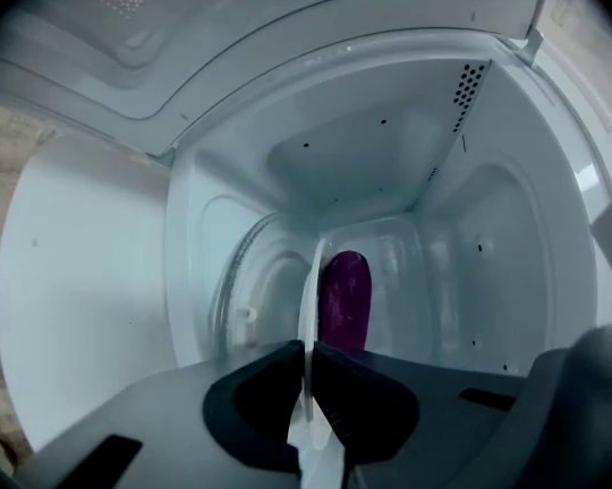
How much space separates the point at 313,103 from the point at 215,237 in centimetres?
9.6

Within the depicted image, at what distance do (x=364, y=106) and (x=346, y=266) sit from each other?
0.340 feet

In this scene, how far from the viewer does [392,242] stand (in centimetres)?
28.0

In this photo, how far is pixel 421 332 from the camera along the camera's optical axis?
9.64 inches

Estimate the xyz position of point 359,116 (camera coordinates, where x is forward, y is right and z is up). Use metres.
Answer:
(0.085, 0.031, 0.075)

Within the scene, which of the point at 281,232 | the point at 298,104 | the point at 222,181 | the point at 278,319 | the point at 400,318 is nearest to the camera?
the point at 298,104

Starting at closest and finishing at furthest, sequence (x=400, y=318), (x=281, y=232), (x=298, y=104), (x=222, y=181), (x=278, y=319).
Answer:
1. (x=298, y=104)
2. (x=222, y=181)
3. (x=278, y=319)
4. (x=281, y=232)
5. (x=400, y=318)

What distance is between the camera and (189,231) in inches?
3.52

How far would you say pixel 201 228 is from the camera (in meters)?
0.096

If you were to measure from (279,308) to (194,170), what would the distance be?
5.08 inches

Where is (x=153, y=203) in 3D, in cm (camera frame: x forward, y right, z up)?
(9.2, -10.2, 3.0)

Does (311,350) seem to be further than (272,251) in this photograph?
No

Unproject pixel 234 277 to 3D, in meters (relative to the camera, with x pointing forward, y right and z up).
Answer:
(0.108, -0.049, -0.022)

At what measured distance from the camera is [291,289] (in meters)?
0.173

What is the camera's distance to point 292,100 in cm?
7.2

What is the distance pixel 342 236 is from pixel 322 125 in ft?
0.729

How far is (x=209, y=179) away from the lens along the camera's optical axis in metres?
0.102

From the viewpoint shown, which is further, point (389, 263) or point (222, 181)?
point (389, 263)

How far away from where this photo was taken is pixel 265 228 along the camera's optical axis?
150 millimetres

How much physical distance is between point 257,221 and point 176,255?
0.071 m

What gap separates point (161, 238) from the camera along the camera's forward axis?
94 millimetres

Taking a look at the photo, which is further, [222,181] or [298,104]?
[222,181]

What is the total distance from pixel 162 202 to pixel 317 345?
0.463 ft
